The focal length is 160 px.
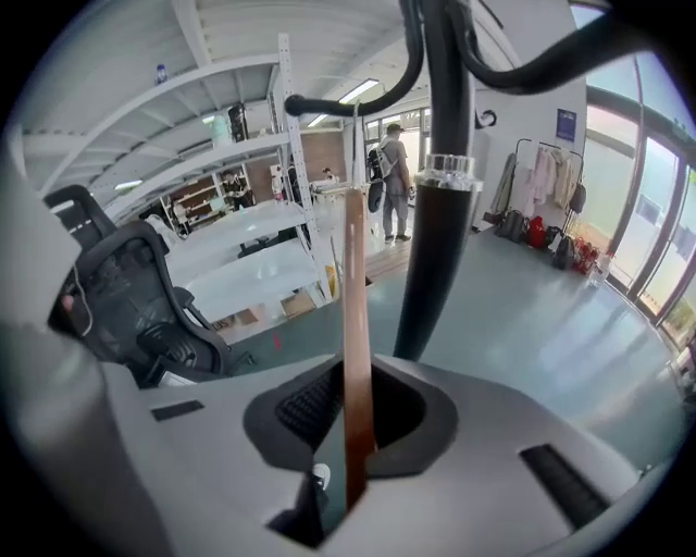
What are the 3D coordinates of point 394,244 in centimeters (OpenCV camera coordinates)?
(71.4, -49.3, 253.0)

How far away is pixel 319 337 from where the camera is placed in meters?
1.082

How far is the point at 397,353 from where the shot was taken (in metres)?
0.270

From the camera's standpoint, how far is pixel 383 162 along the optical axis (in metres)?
1.924

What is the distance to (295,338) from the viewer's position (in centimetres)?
108.2

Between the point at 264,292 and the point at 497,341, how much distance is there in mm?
1638

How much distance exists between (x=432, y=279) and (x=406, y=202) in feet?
7.869

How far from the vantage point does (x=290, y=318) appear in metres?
1.238

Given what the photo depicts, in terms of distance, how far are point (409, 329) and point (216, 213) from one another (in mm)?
6384

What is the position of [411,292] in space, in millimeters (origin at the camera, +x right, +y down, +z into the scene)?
(72, 20, 183)

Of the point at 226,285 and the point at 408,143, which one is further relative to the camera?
the point at 408,143

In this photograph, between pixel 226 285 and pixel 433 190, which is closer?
pixel 433 190

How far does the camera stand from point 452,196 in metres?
0.106

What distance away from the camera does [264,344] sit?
105.4cm

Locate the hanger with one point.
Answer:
(356, 325)

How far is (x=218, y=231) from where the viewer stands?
0.884 meters

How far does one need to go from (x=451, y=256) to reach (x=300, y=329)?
3.874 feet

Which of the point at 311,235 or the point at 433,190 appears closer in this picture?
the point at 433,190
